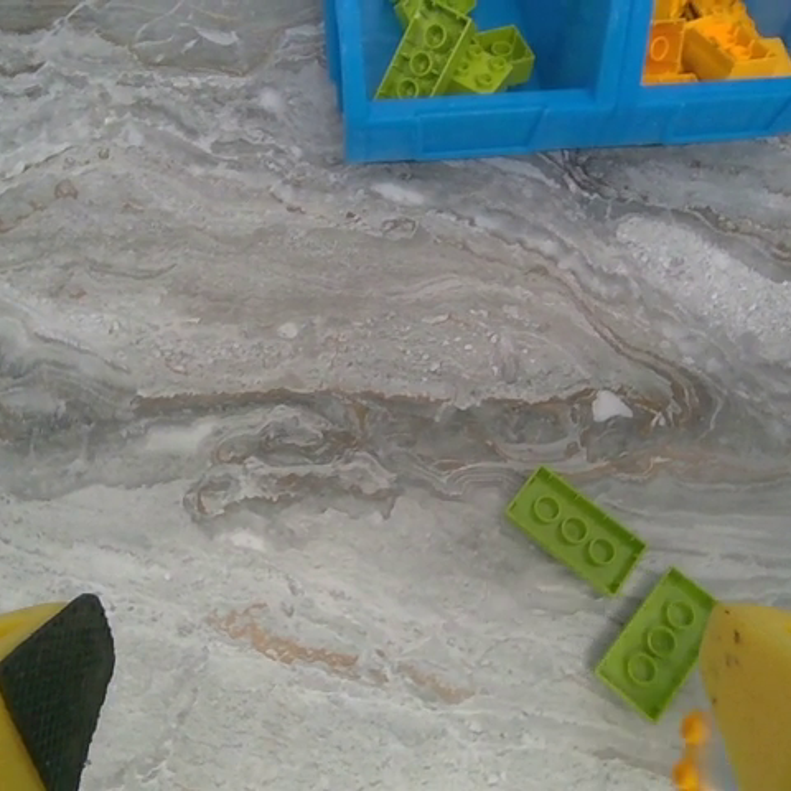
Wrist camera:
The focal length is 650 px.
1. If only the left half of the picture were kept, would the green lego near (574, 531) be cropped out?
yes
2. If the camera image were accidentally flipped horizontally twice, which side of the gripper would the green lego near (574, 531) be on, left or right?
right
